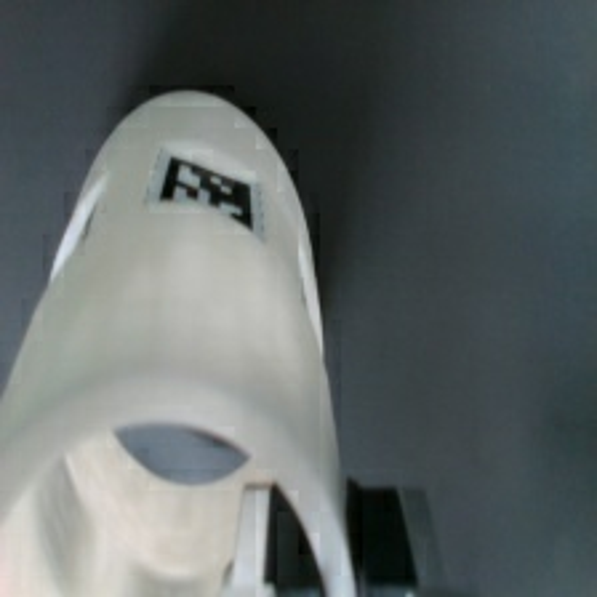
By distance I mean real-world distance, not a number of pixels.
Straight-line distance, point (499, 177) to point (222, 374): twelve centimetres.
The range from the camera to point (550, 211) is sixteen centimetres.
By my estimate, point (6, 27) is fifteen centimetres from the camera.
